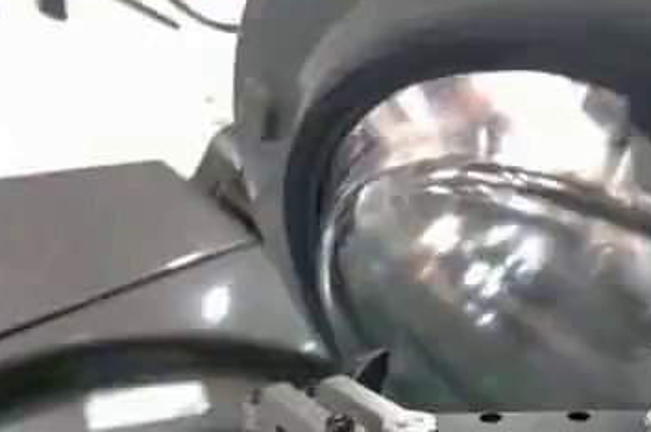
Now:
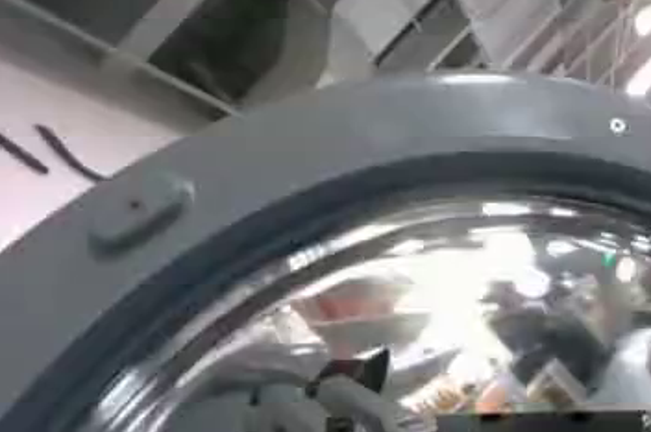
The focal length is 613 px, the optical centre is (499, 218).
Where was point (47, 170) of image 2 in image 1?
[179, 26]
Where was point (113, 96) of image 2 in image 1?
out of view
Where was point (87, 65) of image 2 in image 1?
out of view
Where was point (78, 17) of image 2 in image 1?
out of view
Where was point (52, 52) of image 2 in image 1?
out of view
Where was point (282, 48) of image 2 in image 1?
out of view
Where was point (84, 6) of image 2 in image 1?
out of view
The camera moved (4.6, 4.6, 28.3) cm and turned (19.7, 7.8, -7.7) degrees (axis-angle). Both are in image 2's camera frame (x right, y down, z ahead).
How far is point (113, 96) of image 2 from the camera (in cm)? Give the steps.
In image 1: out of view, so can't triangulate
Depth by eye ≈ 353.2 cm
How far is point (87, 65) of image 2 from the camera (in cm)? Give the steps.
In image 1: out of view, so can't triangulate
Depth by eye ≈ 355.3 cm
